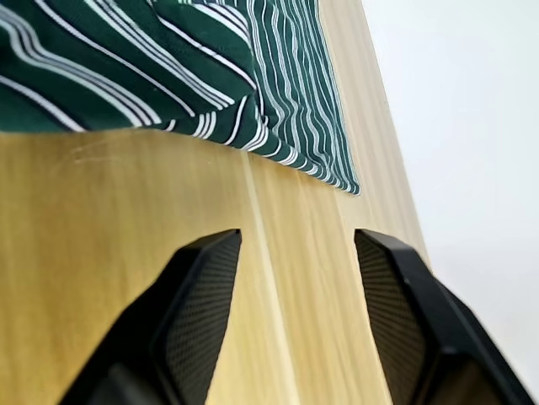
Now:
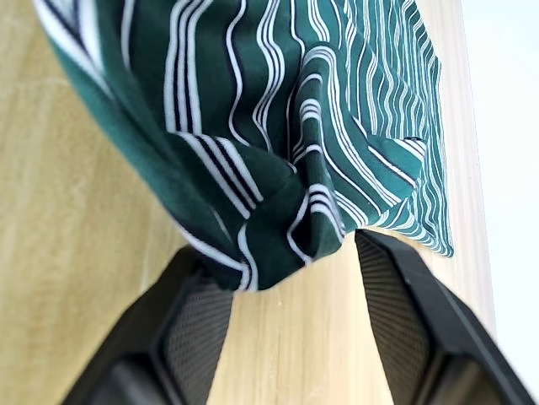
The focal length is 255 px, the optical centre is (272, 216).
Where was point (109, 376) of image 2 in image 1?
on the gripper
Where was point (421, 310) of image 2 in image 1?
on the gripper
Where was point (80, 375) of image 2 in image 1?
on the gripper
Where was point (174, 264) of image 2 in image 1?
on the gripper
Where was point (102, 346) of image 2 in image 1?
on the gripper
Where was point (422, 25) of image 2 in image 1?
out of view
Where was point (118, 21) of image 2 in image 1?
out of view
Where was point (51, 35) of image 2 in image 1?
out of view
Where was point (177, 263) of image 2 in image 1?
on the gripper
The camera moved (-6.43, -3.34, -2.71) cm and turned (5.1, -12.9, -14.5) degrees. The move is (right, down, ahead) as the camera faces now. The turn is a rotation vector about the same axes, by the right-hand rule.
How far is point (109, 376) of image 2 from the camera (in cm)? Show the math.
Match in image 1: it moves with the camera, so can't triangulate
Depth: about 4.9 cm
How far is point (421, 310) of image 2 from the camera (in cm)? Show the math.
Match in image 1: it moves with the camera, so can't triangulate
Depth: about 5.8 cm
